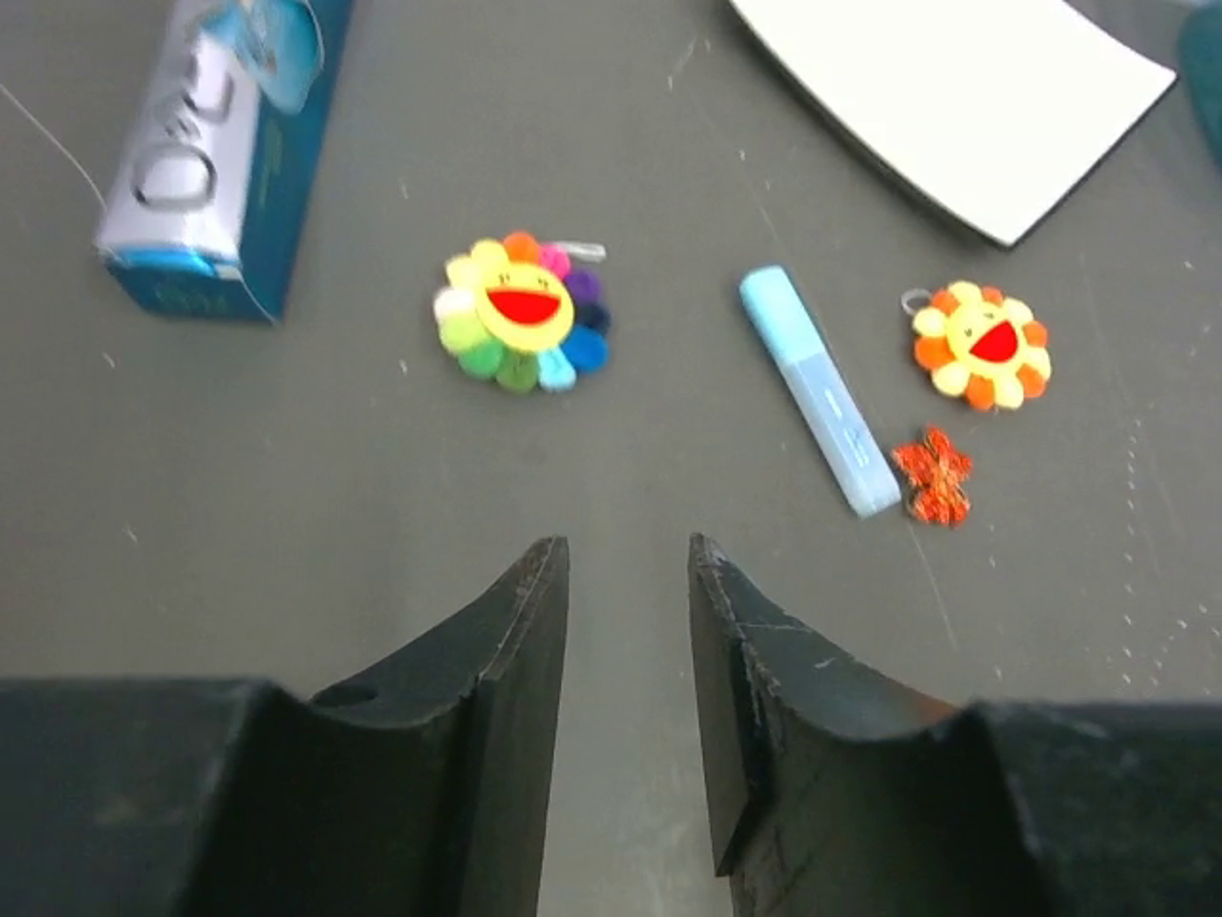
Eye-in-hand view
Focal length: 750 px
Could you tell me how long the light blue marker seen at x=818, y=388 is in the real world?
A) 7.7 cm B) 18.6 cm C) 12.0 cm
C
Estimate the distance that separates the blue carton seen at x=220, y=153 and the light blue marker seen at x=818, y=388.
A) 24.7 cm B) 12.1 cm
A
Planning a pinch grasp: is the rainbow flower seen at x=520, y=312 narrower than the 10 cm finger gap?
A) No B) Yes
B
Is the light blue marker seen at x=818, y=388 small enough across to fit a 1 cm opening?
A) Yes B) No
B
